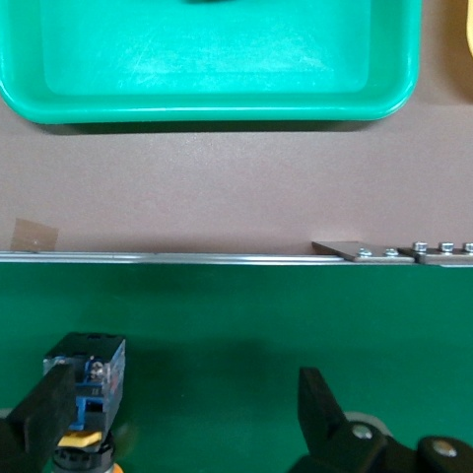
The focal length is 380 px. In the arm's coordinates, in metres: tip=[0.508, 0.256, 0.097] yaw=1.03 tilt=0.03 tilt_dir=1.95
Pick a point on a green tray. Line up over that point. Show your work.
Green tray: at (89, 59)
Spot straight below the gripper: (192, 348)
Offset right in the picture ≈ -0.065 m
Offset up in the picture ≈ 0.168 m
Picture right, in the arm's axes = (cos(yaw), sin(yaw)) = (cos(1.03), sin(1.03)) = (0.515, 0.857)
Picture up, in the arm's axes = (-sin(yaw), cos(yaw)) = (-0.857, 0.515)
Move = offset right × picture right + offset up × picture up = -0.065 × (0.515, 0.857) + 0.168 × (-0.857, 0.515) = (-0.177, 0.031) m
Target = tip + move = (0.508, 0.256) + (-0.177, 0.031) = (0.331, 0.287) m
Length of the move = √((-0.177)² + 0.031²) = 0.180 m
Already lined up (within 0.02 m)? 0.180 ≥ 0.02, so no
